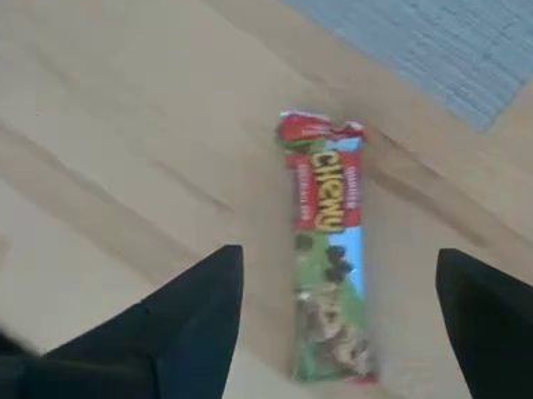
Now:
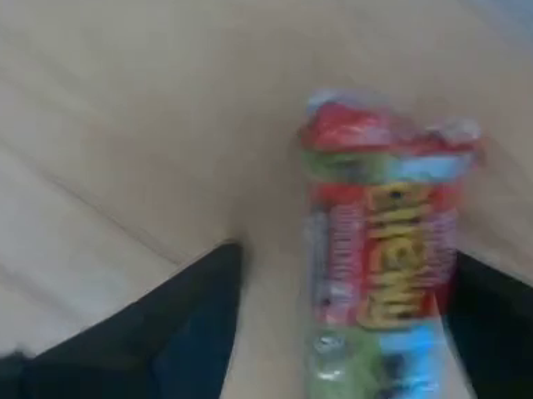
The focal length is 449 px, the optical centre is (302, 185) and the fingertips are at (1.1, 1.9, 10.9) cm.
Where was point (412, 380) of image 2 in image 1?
[346, 262]
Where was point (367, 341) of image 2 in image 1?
[319, 239]
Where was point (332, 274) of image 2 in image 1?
[299, 201]
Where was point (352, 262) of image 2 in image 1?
[308, 194]
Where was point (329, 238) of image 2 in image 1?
[296, 182]
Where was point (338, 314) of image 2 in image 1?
[303, 223]
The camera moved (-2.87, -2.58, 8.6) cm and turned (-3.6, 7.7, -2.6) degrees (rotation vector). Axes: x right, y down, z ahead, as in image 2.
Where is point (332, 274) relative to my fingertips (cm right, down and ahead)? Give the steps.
Match in image 1: (299, 201)
Lens distortion: small
Corrected for the turn = (299, 201) rotated by (3.6, -7.7, 2.6) degrees = (238, 171)
Parallax in y = 171 - 274 = -103 px
Pixels from centre = 171 - 185 = -14 px
Depth = (focal length * move down - pixels from centre * move ahead) / parallax = (449 * (-2.58) - (-14) * 8.6) / (-103) = (-1158.42 - (-120.4)) / (-103) = -1038.02 / (-103) = 10.1 cm
Right of the camera = (x - centre x) * depth / focal length = (332 - 302) * 10.1 / 449 = 0.7 cm
Down from the camera = (y - centre y) * depth / focal length = (274 - 185) * 10.1 / 449 = 2.0 cm
From the fingertips = (right, down, depth) - fingertips = (0.7, 2.0, 10.1) - (1.1, 1.9, 10.9) = (-0.4, 0.1, -0.8) cm
Between the fingers? yes
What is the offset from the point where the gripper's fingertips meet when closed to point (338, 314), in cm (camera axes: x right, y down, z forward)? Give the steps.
Match in image 1: (303, 223)
Lens distortion: small
Corrected for the turn = (303, 223) rotated by (3.6, -7.7, 2.6) degrees = (241, 194)
Parallax in y = 194 - 314 = -120 px
Pixels from centre = 194 - 185 = 9 px
Depth = (focal length * move down - pixels from centre * move ahead) / parallax = (449 * (-2.58) - 9 * 8.6) / (-120) = (-1158.42 - 77.4) / (-120) = -1235.82 / (-120) = 10.3 cm
Right of the camera = (x - centre x) * depth / focal length = (338 - 302) * 10.3 / 449 = 0.8 cm
Down from the camera = (y - centre y) * depth / focal length = (314 - 185) * 10.3 / 449 = 3.0 cm
From the fingertips = (right, down, depth) - fingertips = (0.8, 3.0, 10.3) - (1.1, 1.9, 10.9) = (-0.3, 1.1, -0.6) cm
Between the fingers? yes
